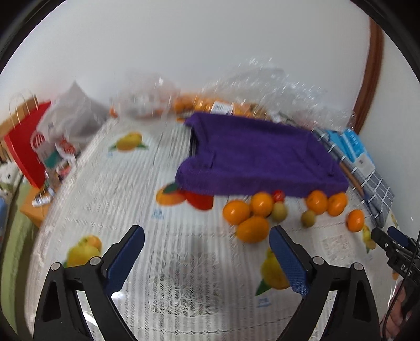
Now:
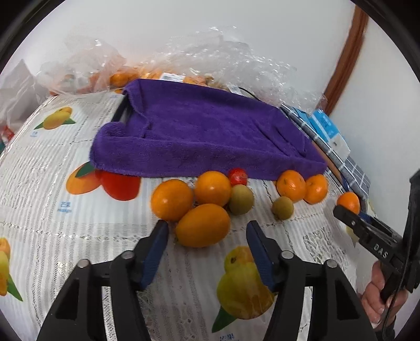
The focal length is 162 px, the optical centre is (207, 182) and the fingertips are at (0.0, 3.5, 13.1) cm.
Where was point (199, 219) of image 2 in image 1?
[253, 224]
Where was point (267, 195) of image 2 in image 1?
[298, 208]
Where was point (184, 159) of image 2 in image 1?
[243, 184]
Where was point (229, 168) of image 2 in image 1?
[272, 189]
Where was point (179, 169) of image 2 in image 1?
[240, 190]
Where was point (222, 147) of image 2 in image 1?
[268, 175]
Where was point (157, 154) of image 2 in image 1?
[226, 182]
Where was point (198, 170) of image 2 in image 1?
[252, 191]
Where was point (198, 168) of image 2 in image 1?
[252, 190]
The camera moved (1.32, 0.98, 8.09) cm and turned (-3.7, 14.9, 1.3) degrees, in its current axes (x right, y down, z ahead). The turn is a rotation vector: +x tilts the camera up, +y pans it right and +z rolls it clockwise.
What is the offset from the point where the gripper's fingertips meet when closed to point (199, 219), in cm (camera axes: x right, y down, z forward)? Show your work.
Same point in image 1: (253, 224)
Lens distortion: too large to triangulate
Estimated depth: about 10.8 cm
Right of the camera = (x - centre x) * depth / focal length = (199 - 207) * 10.8 / 162 = -0.5 cm
Down from the camera = (y - centre y) * depth / focal length = (219 - 182) * 10.8 / 162 = 2.5 cm
From the fingertips = (right, down, depth) - fingertips = (-0.5, 2.5, 10.8) - (0.0, 3.5, 13.1) = (-0.5, -1.0, -2.3) cm
If I closed now, would that point be between the fingertips? maybe
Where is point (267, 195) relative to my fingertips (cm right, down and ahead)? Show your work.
Same point in image 1: (298, 208)
Lens distortion: too large to triangulate
Estimated depth: about 18.6 cm
Right of the camera: about 7.2 cm
Down from the camera: about 1.6 cm
From the fingertips = (right, down, depth) - fingertips = (7.2, 1.6, 18.6) - (0.0, 3.5, 13.1) = (7.2, -1.9, 5.5) cm
If I closed now, would that point be between the fingertips? no
